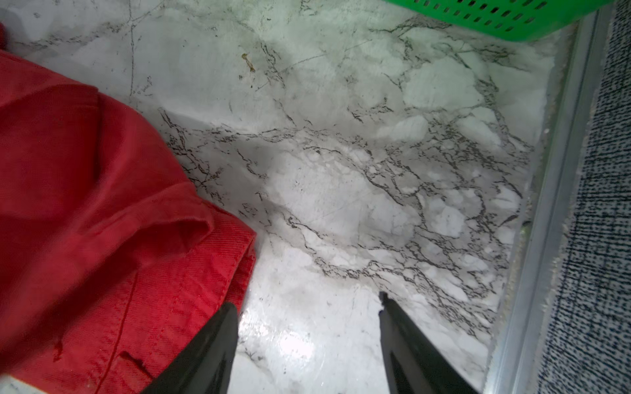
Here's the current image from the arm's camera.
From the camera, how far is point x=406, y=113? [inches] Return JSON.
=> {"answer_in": 6.9}
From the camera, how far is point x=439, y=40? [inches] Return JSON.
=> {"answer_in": 7.0}
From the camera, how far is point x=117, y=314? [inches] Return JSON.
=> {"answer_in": 6.4}
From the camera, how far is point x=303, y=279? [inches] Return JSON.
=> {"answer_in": 6.9}
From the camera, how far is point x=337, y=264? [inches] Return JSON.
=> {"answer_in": 6.8}
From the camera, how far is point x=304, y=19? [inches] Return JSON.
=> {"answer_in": 7.4}
